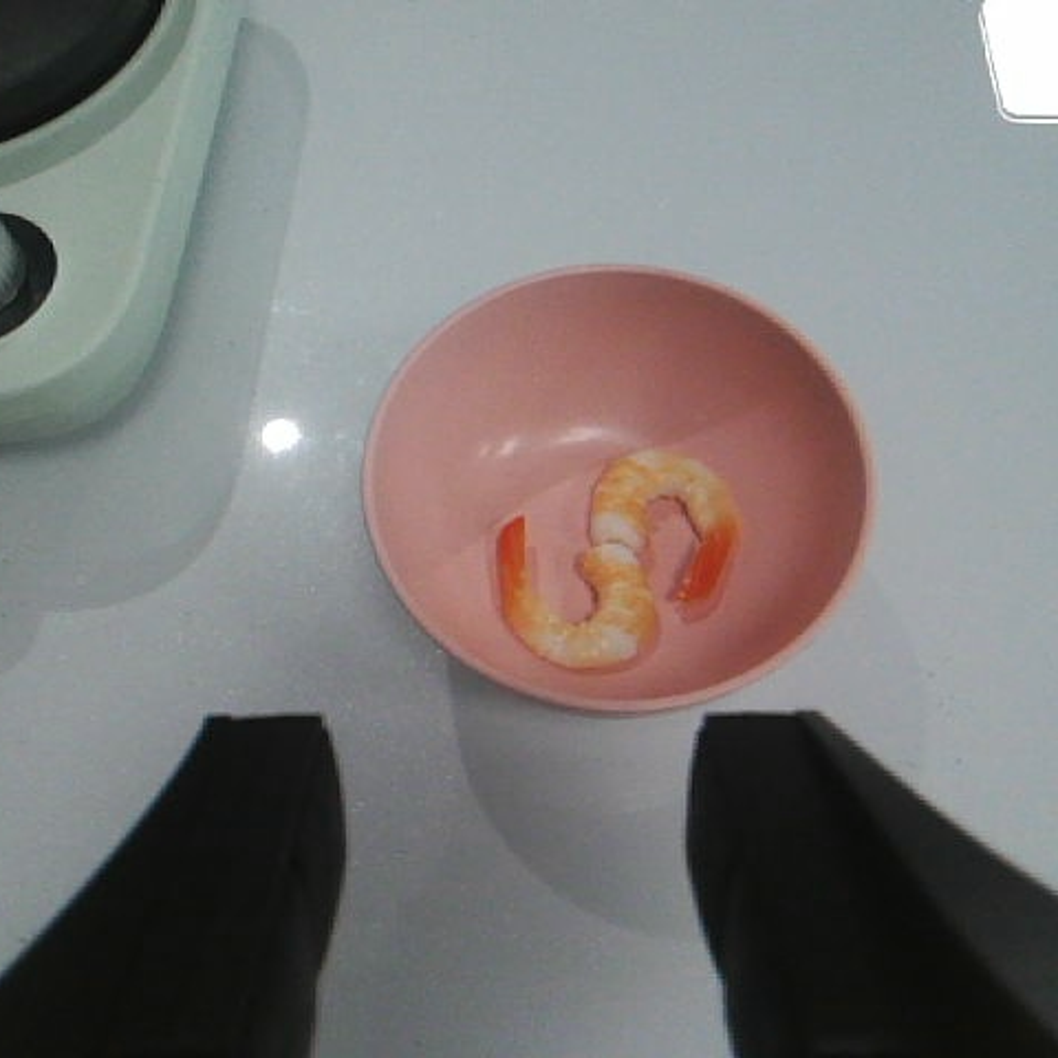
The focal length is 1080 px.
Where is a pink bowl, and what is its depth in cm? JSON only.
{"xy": [571, 369], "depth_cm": 32.5}
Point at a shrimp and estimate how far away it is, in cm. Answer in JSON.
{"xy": [620, 627], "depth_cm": 29.7}
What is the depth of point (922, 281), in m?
0.379
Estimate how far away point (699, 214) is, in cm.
40.2
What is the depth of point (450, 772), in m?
0.307
